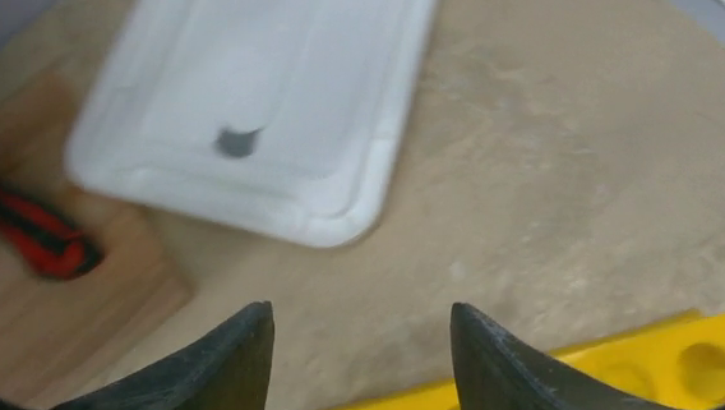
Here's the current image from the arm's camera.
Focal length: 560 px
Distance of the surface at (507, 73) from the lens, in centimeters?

The camera is 35.5 cm from the surface at (507, 73).

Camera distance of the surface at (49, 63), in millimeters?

Somewhere near 434 mm.

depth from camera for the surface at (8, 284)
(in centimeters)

Roughly 37.5 cm.

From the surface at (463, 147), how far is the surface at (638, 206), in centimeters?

Approximately 10.7 cm.

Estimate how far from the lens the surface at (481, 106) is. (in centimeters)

Approximately 35.3 cm.

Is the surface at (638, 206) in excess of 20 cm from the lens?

yes

